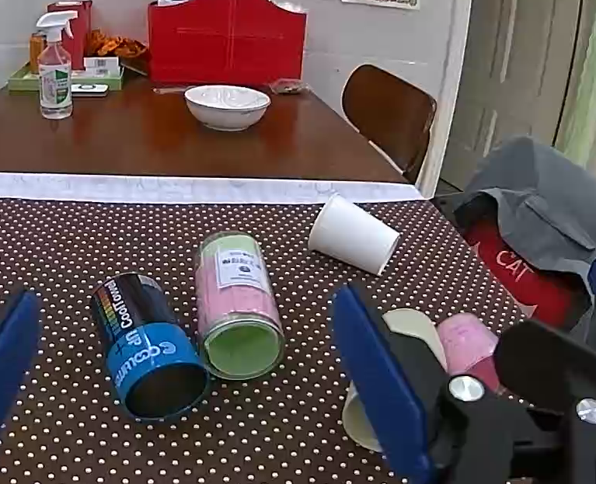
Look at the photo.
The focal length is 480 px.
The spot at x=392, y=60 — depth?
Around 150.9 cm.
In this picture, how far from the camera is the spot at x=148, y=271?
Around 48.8 cm.
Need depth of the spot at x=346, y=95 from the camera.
Around 135.5 cm.
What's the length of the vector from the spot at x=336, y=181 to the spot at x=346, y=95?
Around 68.9 cm.
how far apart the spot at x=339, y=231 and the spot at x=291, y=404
Around 21.3 cm.
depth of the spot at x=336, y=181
Around 75.4 cm.
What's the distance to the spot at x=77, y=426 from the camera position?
Around 31.2 cm.
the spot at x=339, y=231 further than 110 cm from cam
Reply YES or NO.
NO.
